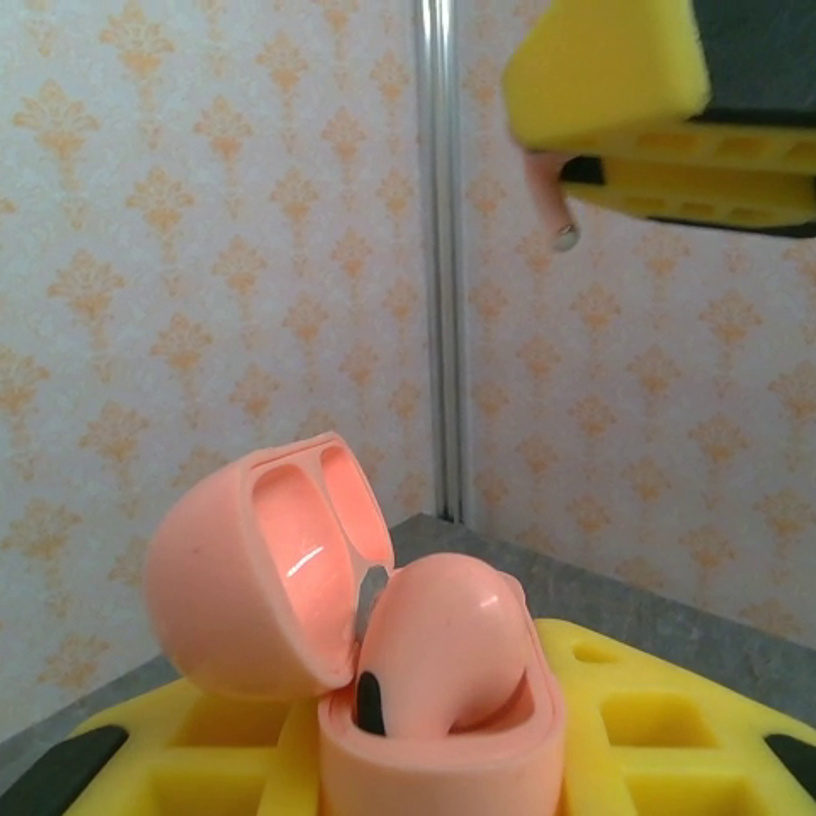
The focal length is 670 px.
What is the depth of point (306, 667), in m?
0.057
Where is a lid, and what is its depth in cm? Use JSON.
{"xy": [262, 556], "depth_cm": 5.5}
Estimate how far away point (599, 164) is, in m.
0.142
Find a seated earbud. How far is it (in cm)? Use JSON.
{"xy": [444, 655], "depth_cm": 5.8}
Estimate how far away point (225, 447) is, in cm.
65.2
